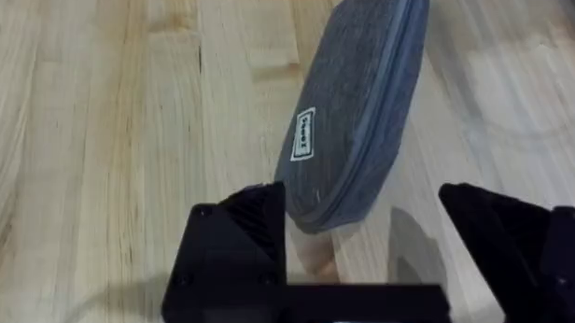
> What's the distance to the bag located at (358,105) from the camera position? Answer in inches. A rough figure will do.
8 inches
> the depth at the surface at (354,118)? Answer in inches. A rough figure will do.
8 inches
> Can you tell how far the surface at (289,20) is from the camera? Answer in inches. A rough figure will do.
13 inches
> Say the depth of the surface at (322,239). Answer in inches. A rough figure will do.
10 inches
> Less than 8.7 inches between the lens and the surface at (496,86)?
no
> Tell me by how much the surface at (477,25) is farther from the camera than the surface at (196,128). Answer in inches. A rough figure will do.
3 inches
